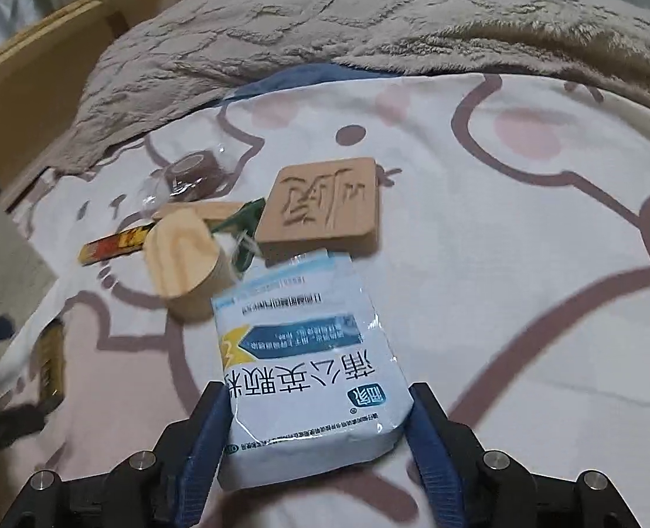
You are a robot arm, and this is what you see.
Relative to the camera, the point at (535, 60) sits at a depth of 22 centimeters.
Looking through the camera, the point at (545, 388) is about 11 centimeters away.
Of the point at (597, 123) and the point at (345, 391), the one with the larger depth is the point at (597, 123).
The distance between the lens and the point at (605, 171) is 16 centimeters.
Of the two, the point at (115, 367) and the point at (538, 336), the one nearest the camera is the point at (538, 336).
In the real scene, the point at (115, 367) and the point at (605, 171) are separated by 31 centimeters, point to point.
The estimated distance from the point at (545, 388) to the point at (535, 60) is 26 centimeters.
